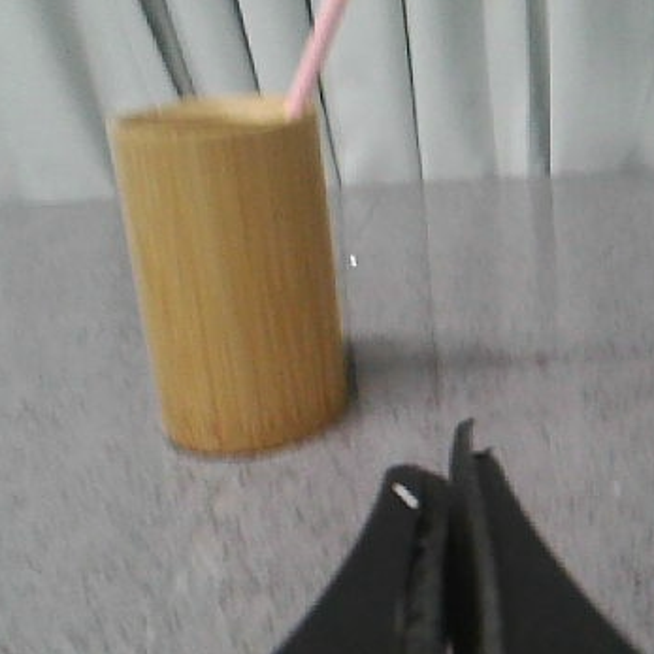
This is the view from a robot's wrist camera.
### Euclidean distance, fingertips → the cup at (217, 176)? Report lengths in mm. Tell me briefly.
246 mm.

